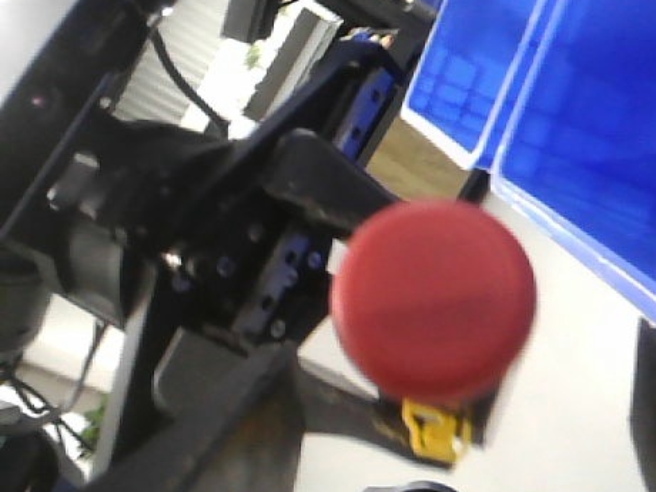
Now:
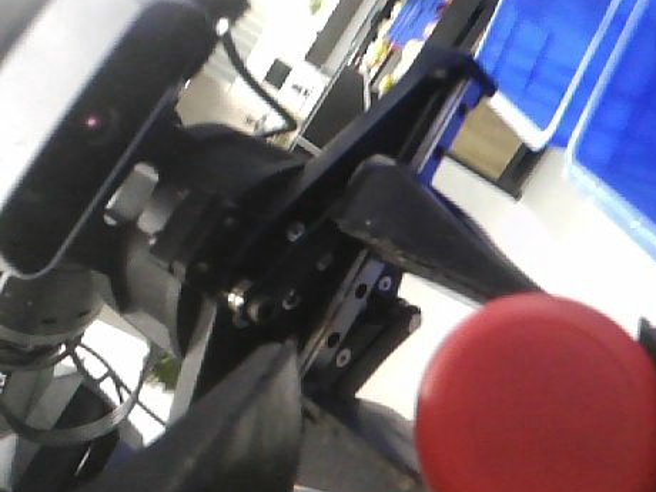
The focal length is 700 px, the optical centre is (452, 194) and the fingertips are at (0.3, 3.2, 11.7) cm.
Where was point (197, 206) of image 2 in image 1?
[134, 178]
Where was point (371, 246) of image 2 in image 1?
[295, 207]
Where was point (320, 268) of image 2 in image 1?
[251, 239]
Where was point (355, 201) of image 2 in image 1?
[279, 168]
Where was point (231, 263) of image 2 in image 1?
[169, 229]
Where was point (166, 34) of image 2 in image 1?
[102, 21]
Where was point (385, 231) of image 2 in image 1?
[307, 191]
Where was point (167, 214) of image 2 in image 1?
[106, 192]
